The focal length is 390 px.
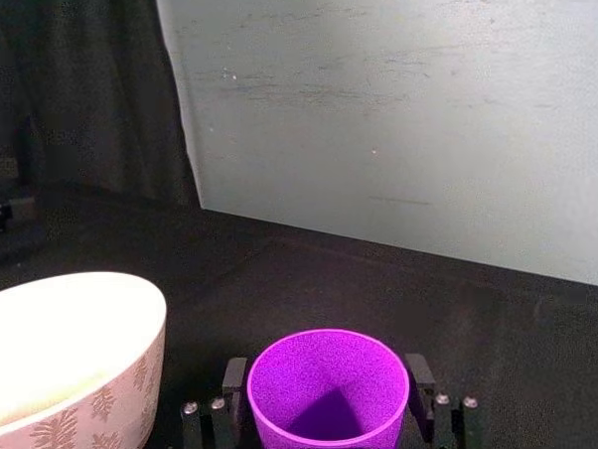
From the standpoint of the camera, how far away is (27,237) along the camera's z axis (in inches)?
20.63

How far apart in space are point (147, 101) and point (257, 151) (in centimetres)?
26.9

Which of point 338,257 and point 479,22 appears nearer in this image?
point 338,257

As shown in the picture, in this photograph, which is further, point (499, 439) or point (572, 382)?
point (572, 382)

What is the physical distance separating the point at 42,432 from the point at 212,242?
0.332 m

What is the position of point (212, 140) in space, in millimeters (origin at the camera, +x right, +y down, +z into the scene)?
(-205, -198, 924)

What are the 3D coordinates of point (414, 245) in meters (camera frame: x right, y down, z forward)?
(0.223, 0.041, 0.753)

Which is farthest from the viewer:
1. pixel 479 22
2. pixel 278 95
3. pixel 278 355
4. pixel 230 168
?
pixel 230 168

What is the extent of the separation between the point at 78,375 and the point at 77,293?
0.185 ft

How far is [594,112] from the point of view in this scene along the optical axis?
540mm

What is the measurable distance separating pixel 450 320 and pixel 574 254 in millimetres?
431

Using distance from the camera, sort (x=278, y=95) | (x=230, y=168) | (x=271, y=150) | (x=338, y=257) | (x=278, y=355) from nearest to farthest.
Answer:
(x=278, y=355) → (x=338, y=257) → (x=278, y=95) → (x=271, y=150) → (x=230, y=168)

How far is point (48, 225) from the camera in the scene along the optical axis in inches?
22.14

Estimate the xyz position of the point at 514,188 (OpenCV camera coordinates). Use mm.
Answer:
(347, -58, 626)

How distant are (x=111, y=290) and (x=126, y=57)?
2.441ft

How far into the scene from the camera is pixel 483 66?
23.18 inches

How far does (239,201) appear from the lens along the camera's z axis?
3.113 feet

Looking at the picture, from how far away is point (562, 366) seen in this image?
269mm

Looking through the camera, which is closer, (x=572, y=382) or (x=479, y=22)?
(x=572, y=382)

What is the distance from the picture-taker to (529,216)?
0.629 metres

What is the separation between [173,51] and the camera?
0.879 metres

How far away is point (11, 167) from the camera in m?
0.385

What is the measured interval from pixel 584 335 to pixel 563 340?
0.061ft
